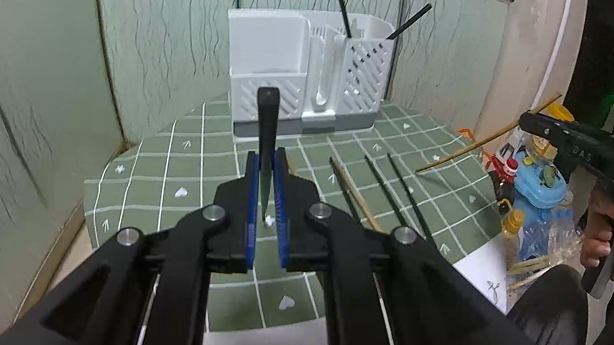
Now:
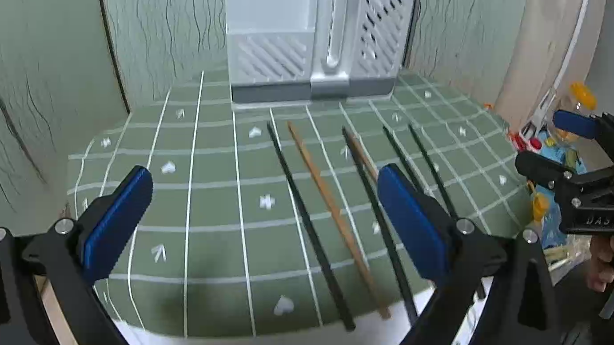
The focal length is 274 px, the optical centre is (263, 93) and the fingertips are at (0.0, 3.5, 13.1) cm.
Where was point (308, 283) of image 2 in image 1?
[305, 284]
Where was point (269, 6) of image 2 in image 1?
[267, 52]
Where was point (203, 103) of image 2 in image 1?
[206, 135]
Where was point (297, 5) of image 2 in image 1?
[290, 52]
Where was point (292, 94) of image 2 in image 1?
[285, 129]
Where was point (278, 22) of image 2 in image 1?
[274, 67]
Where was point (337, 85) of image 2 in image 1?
[325, 120]
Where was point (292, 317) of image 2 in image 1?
[293, 311]
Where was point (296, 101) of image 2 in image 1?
[289, 135]
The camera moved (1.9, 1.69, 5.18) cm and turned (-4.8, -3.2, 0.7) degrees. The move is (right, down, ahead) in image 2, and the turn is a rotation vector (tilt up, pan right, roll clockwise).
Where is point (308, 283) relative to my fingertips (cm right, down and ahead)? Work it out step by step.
In image 1: (305, 284)
Lens distortion: too large to triangulate
Depth ~ 17.4 cm
Right of the camera ~ 3.5 cm
Down from the camera ~ 14.8 cm
Offset = (right, down, depth) - fingertips = (3.5, 14.8, 17.4) - (0.0, 3.5, 13.1) = (3.5, 11.3, 4.3) cm
Would closing now pinch that exact spot? no
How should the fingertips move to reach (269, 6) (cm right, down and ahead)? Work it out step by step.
In image 1: (267, 52)
Lens distortion: too large to triangulate
Depth ~ 31.3 cm
Right of the camera ~ 0.7 cm
Down from the camera ~ -10.4 cm
Offset = (right, down, depth) - fingertips = (0.7, -10.4, 31.3) - (0.0, 3.5, 13.1) = (0.7, -13.9, 18.2) cm
Would closing now pinch that exact spot? no
